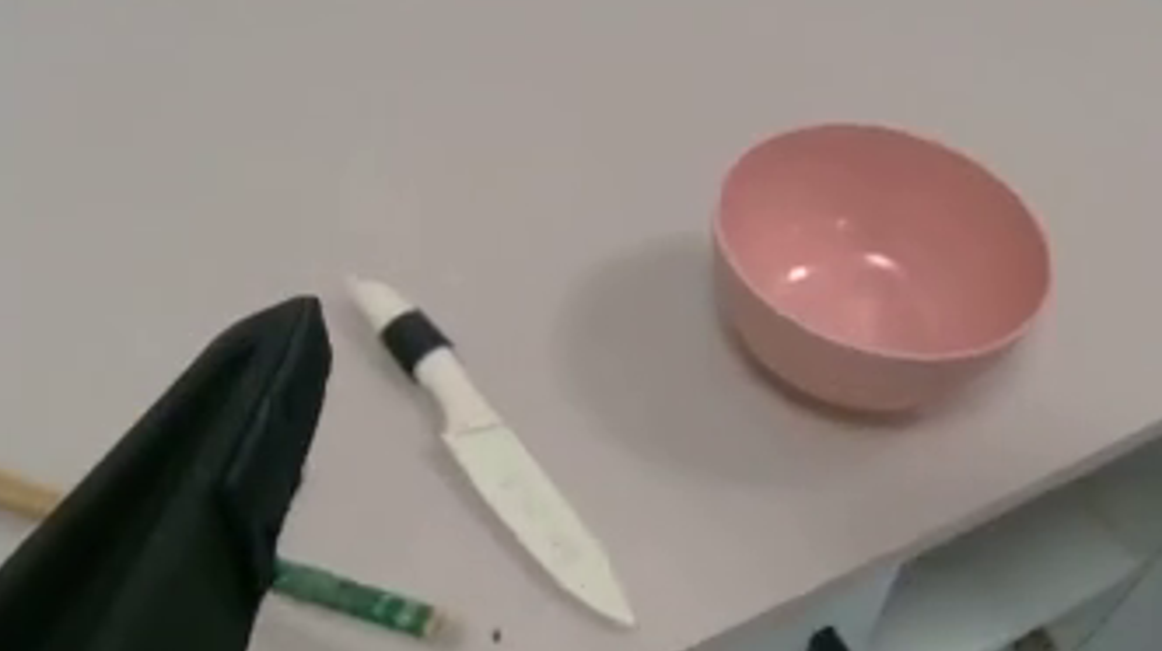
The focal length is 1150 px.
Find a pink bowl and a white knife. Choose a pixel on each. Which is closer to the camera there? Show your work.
Pink bowl: pixel (883, 257), depth ~ 56.7 cm
White knife: pixel (488, 449), depth ~ 47.5 cm
Depths: 47.5 < 56.7
Answer: white knife
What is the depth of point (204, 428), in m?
0.109
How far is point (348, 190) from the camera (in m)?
0.581
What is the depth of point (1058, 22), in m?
0.779
